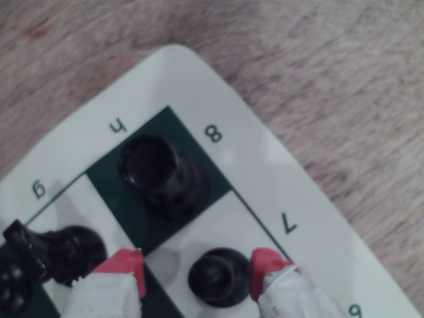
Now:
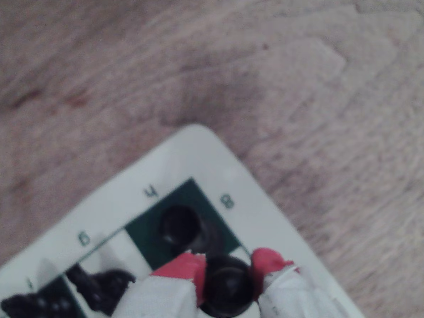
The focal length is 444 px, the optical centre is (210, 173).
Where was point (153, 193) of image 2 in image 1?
[120, 128]
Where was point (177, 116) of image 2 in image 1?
[151, 37]
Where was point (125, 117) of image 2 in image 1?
[90, 43]
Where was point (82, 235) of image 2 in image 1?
[37, 185]
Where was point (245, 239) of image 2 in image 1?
[236, 181]
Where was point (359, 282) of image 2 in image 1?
[387, 235]
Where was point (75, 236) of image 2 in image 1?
[29, 187]
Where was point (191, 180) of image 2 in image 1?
[168, 110]
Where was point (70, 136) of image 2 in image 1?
[28, 71]
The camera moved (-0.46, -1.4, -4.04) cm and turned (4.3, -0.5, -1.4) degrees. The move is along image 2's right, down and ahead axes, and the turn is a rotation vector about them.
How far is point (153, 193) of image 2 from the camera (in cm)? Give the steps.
In image 1: (120, 128)
Lens distortion: small
Without the rotation = (120, 128) rotated by (-4.3, 0.5, 1.4) degrees = (125, 159)
Shift in y = 159 - 193 = -34 px
Pixels from centre = 159 - 173 = -14 px
Depth = (focal length * move down - pixels from centre * move ahead) / shift = (444 * (-1.4) - (-14) * (-4.04)) / (-34) = (-621.6 - 56.56) / (-34) = -678.16 / (-34) = 19.9 cm
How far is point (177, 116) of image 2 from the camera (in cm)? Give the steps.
In image 1: (151, 37)
Lens distortion: too large to triangulate
Depth by eye ≈ 20.6 cm
